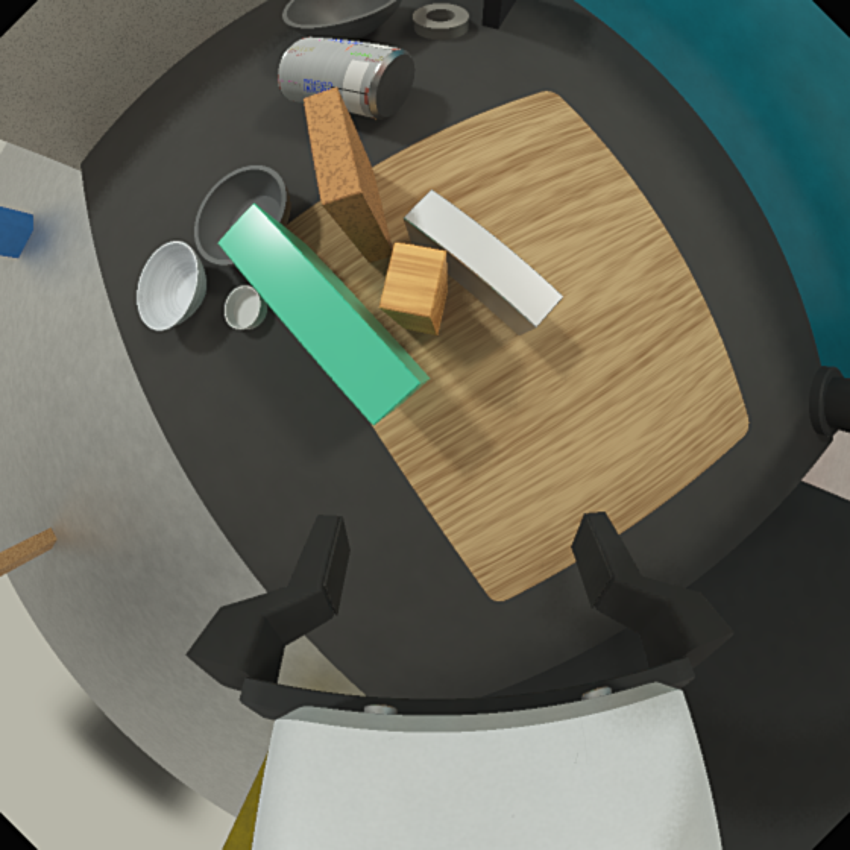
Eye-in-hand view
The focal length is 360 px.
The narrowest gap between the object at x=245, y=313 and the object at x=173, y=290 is 1.0 inches.
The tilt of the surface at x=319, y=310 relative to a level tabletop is 0 degrees.
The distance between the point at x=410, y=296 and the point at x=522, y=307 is 3.2 inches.
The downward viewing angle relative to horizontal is 80 degrees.
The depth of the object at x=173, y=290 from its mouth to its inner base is 1.5 inches.
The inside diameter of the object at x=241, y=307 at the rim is 1.4 inches.
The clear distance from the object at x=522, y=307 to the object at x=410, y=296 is 0.4 inches.
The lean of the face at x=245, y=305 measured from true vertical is 89 degrees.
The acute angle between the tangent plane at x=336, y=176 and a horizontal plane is 0 degrees.
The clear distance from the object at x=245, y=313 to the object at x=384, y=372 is 0.9 inches.
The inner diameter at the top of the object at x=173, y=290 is 3.2 inches.
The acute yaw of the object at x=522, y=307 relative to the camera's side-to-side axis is 41 degrees.
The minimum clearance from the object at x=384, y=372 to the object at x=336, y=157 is 1.1 inches.
